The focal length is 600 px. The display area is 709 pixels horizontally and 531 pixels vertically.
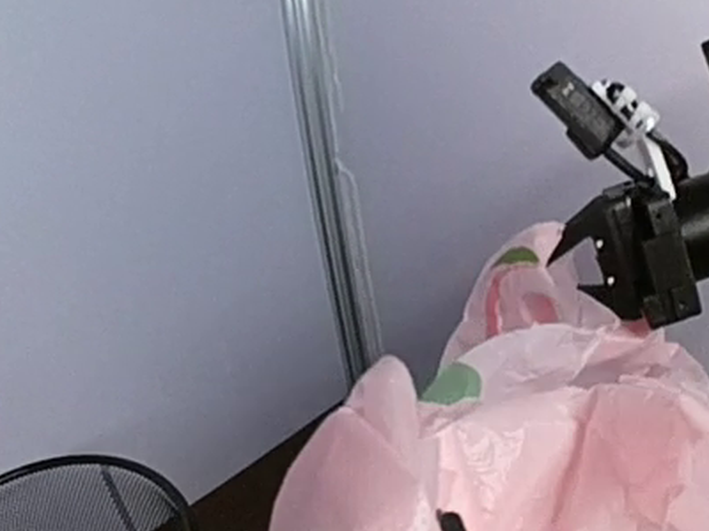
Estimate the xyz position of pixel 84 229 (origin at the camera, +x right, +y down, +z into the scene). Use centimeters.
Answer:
(-29.5, -3.6, 60.5)

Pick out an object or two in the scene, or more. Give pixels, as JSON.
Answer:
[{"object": "bag", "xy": [578, 478]}]

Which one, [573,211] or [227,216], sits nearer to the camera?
[573,211]

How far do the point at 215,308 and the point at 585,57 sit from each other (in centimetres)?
52.0

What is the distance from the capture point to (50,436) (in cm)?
59.3

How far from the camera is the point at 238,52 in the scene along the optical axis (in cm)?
71.2

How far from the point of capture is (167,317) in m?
0.69

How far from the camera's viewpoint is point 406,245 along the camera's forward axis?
77.8 centimetres

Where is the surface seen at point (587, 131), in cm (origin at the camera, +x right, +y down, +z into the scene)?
(12.3, -7.1, 29.3)

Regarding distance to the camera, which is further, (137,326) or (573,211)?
(137,326)

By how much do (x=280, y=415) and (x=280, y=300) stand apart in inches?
6.63

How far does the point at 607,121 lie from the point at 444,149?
39.8 centimetres

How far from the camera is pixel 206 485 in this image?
2.467 feet

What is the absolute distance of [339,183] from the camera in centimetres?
81.9

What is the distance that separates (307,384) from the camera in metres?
0.87

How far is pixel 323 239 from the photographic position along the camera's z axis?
855 millimetres

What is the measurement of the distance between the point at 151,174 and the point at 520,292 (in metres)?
0.48

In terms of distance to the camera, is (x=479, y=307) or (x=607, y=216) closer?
(x=607, y=216)
